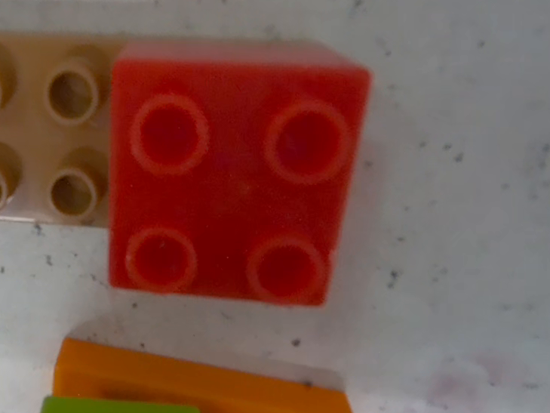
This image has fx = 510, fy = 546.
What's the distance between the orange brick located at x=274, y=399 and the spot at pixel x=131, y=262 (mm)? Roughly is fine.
58 millimeters

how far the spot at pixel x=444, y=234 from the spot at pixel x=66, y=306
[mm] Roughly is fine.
76 millimeters

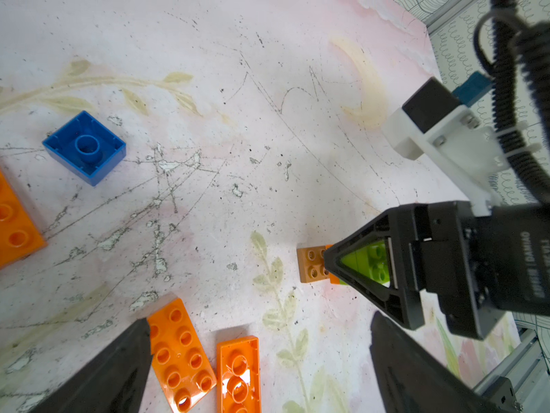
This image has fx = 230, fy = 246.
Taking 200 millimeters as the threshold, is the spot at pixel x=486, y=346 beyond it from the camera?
Yes

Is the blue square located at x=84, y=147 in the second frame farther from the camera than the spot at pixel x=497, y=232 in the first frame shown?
Yes

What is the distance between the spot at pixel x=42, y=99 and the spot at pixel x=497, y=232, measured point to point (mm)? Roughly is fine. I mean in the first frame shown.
86 millimeters

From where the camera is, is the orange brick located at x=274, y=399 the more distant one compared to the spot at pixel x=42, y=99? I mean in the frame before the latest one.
Yes

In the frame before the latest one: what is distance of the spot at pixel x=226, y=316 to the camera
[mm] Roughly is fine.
111 millimeters

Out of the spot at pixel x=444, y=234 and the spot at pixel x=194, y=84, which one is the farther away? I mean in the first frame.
The spot at pixel x=444, y=234

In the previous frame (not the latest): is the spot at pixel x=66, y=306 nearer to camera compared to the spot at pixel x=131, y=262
No

